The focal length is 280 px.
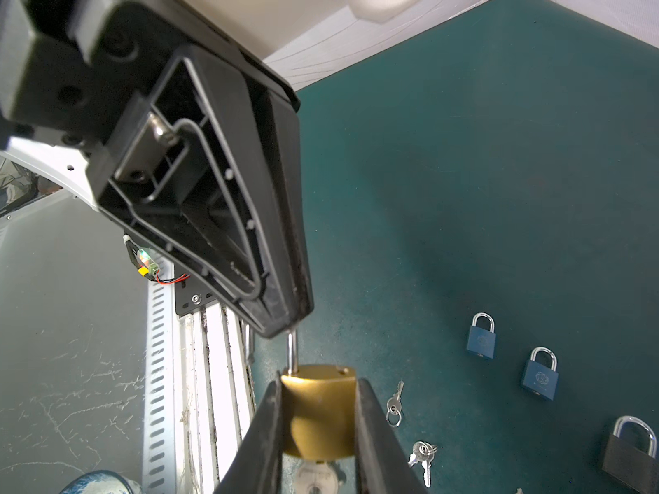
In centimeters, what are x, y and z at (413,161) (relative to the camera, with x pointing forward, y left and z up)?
(42.9, -12.8, 12.3)

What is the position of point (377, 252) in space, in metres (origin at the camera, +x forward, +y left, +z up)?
(0.370, -0.063, -0.006)

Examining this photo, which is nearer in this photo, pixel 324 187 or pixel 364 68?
pixel 324 187

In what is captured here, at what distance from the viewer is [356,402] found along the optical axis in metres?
0.087

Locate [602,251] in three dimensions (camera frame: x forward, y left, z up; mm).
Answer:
(319, -301, -4)

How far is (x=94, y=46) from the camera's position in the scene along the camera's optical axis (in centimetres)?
6.3

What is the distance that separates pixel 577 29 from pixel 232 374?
0.767 m

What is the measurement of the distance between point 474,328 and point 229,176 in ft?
0.981

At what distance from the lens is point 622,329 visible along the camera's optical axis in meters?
0.283

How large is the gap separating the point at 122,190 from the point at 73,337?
0.457 m

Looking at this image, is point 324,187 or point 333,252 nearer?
point 333,252

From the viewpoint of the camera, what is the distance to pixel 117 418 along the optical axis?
332 mm

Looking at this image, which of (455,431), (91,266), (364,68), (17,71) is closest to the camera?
(17,71)

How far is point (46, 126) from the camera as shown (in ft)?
0.248

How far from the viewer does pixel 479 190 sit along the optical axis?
384 millimetres

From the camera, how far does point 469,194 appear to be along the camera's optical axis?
384 mm

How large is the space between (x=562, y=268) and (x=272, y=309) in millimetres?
358

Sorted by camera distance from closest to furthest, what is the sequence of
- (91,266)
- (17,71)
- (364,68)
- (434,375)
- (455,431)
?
(17,71), (455,431), (434,375), (91,266), (364,68)

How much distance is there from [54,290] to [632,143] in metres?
0.882

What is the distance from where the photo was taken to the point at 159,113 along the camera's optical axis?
7.9cm

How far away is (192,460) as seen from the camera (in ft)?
0.978

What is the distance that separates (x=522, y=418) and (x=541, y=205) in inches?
9.21

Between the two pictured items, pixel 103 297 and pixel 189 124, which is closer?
pixel 189 124
